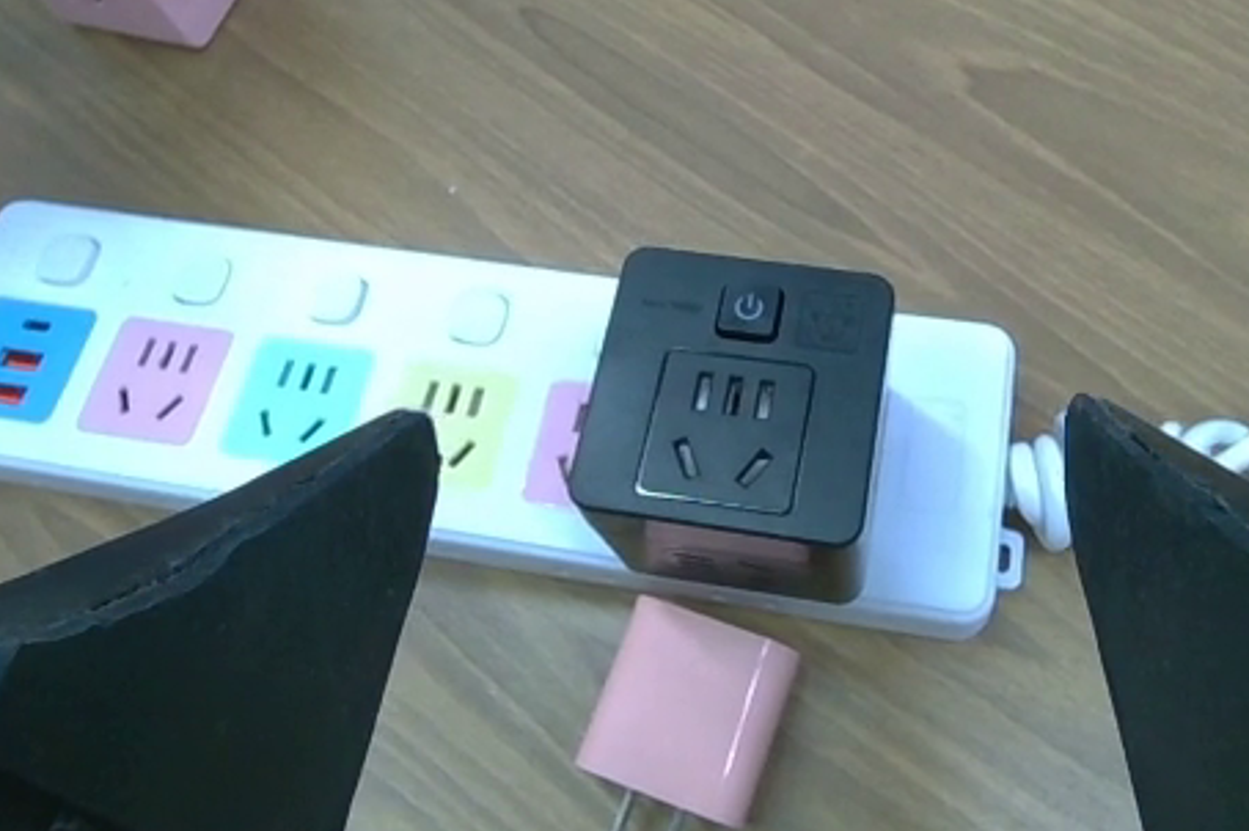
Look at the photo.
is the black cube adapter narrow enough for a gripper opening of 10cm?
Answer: yes
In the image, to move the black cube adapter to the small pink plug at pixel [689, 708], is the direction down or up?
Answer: down
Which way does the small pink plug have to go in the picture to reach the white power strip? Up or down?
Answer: up
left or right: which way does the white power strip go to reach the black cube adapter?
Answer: right
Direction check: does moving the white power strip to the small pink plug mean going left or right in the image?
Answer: right
